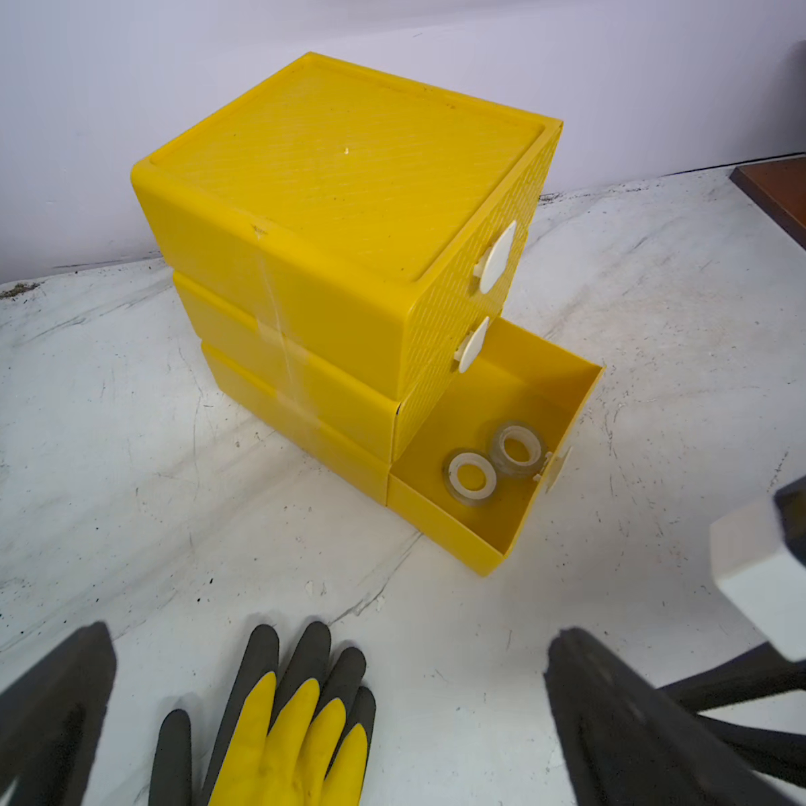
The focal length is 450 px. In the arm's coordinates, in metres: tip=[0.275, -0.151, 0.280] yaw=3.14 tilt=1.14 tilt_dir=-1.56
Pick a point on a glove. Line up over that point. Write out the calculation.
Glove: at (290, 753)
Where the gripper would land: (350, 739)
Offset right in the image ≈ -0.037 m
Offset up in the image ≈ -0.006 m
Image right, in the arm's axes = (cos(yaw), sin(yaw)) = (cos(3.14), sin(3.14)) = (-1.000, 0.002)
Image up, in the arm's axes = (-sin(yaw), cos(yaw)) = (-0.002, -1.000)
Move = offset right * image right + offset up * image up = -0.037 * (-1.000, 0.002) + (-0.006) * (-0.002, -1.000) = (0.037, 0.006) m
New position = tip + move = (0.275, -0.151) + (0.037, 0.006) = (0.312, -0.145) m
Distance to move = sqrt(0.037^2 + 0.006^2) = 0.037 m
Lined up before moving (within 0.02 m)? 0.037 >= 0.02, so no
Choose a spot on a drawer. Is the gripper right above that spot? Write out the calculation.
Drawer: at (344, 203)
Where the gripper would land: (350, 739)
Offset right in the image ≈ 0.004 m
Offset up in the image ≈ 0.217 m
Image right, in the arm's axes = (cos(yaw), sin(yaw)) = (cos(3.14), sin(3.14)) = (-1.000, 0.002)
Image up, in the arm's axes = (-sin(yaw), cos(yaw)) = (-0.002, -1.000)
Move = offset right * image right + offset up * image up = 0.004 * (-1.000, 0.002) + 0.217 * (-0.002, -1.000) = (-0.004, -0.217) m
New position = tip + move = (0.275, -0.151) + (-0.004, -0.217) = (0.271, -0.368) m
Distance to move = sqrt((-0.004)^2 + (-0.217)^2) = 0.217 m
Lined up (within 0.02 m)? 0.217 >= 0.02, so no
